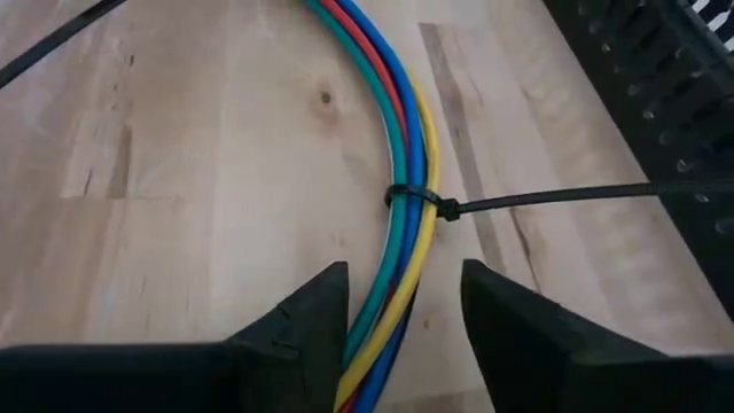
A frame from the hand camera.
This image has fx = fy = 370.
What distance lies between the thin black strip near [24, 62] and the tips of the gripper? No need to be exact. Answer: 154 mm
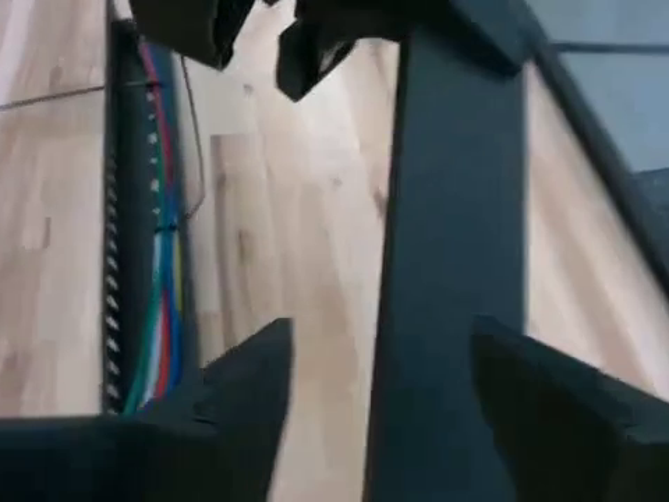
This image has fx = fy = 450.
What distance lies between the black bar near [456, 221] and the tips of the gripper? No need to be exact. Answer: 55 mm
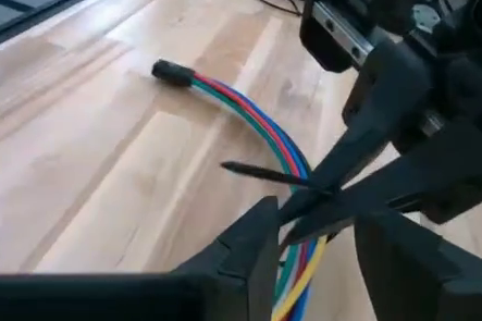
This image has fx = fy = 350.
What distance lies between the black connector near [170, 72] and the tips of the gripper? No need to be exact. Answer: 232 mm
